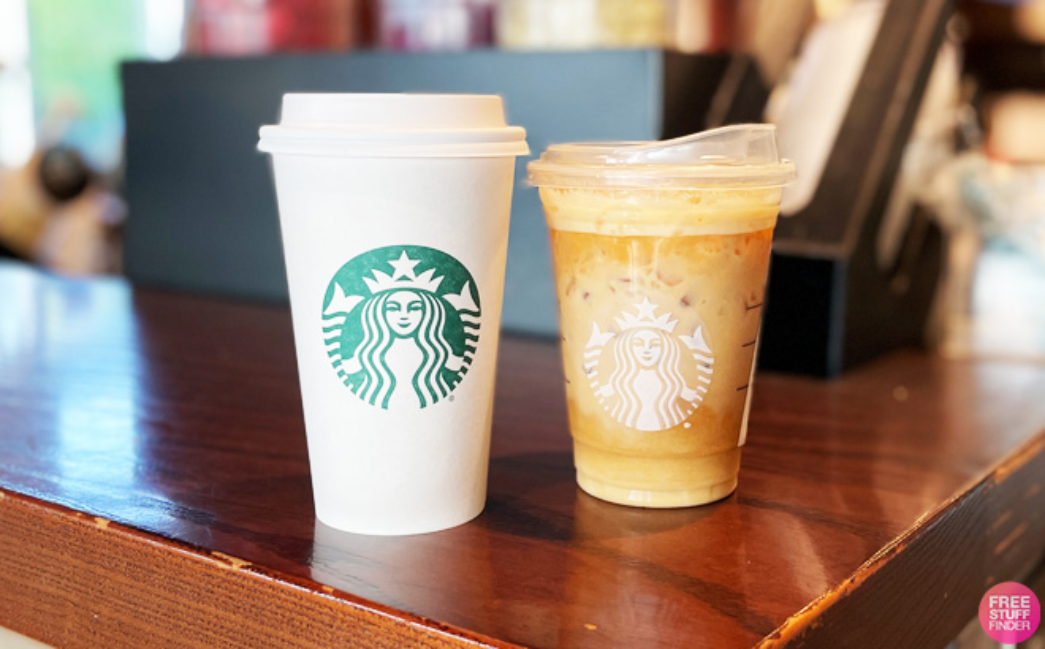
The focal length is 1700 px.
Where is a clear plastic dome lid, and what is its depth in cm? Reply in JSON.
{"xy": [670, 162], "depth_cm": 61.1}
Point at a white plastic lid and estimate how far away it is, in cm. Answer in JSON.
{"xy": [391, 125], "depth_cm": 57.5}
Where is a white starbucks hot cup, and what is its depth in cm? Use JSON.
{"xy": [395, 298], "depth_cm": 58.1}
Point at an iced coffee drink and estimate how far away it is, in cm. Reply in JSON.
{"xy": [661, 306], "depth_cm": 61.2}
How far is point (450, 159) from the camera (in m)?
0.578
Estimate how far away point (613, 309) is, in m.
0.619
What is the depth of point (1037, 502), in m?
0.758
